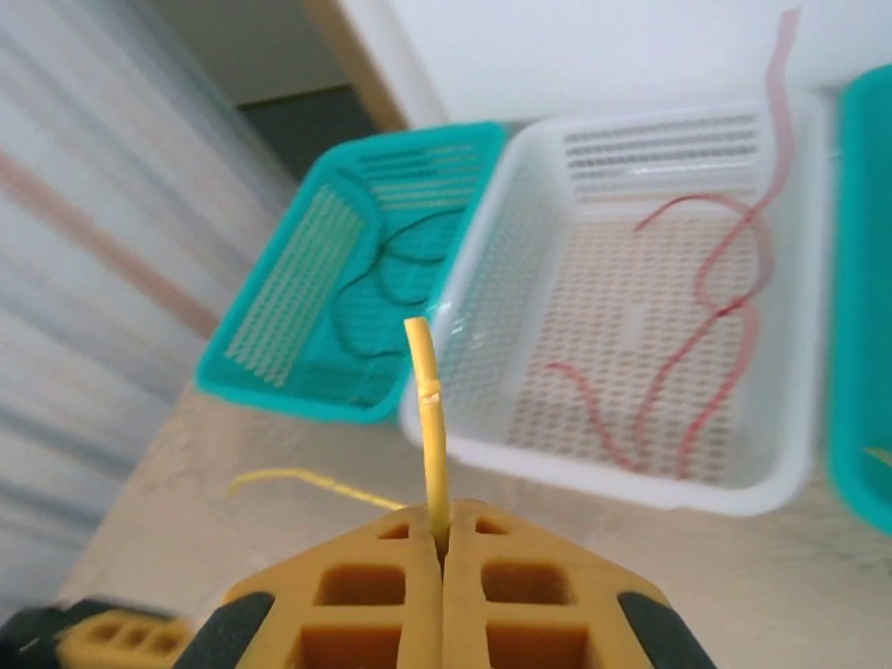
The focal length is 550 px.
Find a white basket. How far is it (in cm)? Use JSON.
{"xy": [555, 279], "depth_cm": 55.3}
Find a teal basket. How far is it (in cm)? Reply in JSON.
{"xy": [308, 342], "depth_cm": 65.7}
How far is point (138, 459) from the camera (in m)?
0.757
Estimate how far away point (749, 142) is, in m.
0.466
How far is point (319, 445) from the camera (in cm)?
57.7
